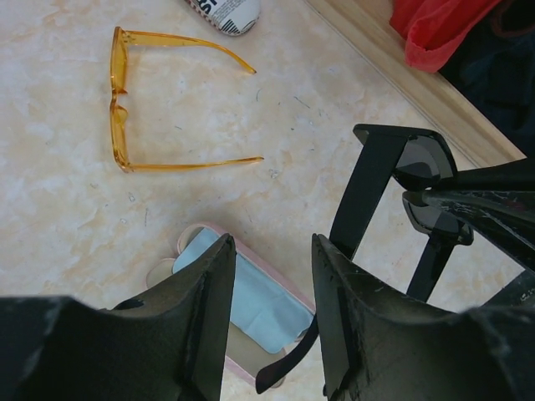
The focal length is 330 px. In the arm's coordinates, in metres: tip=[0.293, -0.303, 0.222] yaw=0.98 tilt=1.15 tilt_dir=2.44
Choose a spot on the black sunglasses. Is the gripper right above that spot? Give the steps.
Black sunglasses: at (422, 163)
Spot straight below the gripper: (231, 269)
Error right in the picture ≈ 0.077 m
Error up in the picture ≈ 0.042 m
Picture right, in the arm's axes = (cos(yaw), sin(yaw)) = (cos(0.98), sin(0.98)) = (0.557, 0.830)
Picture up, in the arm's axes = (-sin(yaw), cos(yaw)) = (-0.830, 0.557)
Move = error right · picture right + error up · picture up = 0.077 · (0.557, 0.830) + 0.042 · (-0.830, 0.557) = (0.008, 0.087) m
Target = tip + move = (0.293, -0.303) + (0.008, 0.087) = (0.301, -0.216) m
Distance to move = √(0.008² + 0.087²) = 0.087 m
Lined up (within 0.02 m)? 0.087 ≥ 0.02, so no
